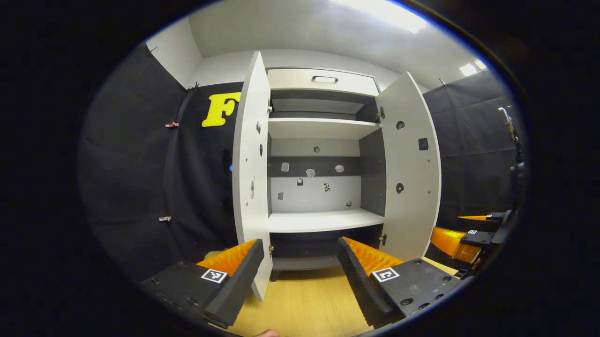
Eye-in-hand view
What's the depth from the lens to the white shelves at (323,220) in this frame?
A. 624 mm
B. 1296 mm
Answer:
A.
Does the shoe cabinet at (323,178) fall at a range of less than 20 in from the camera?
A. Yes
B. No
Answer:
B.
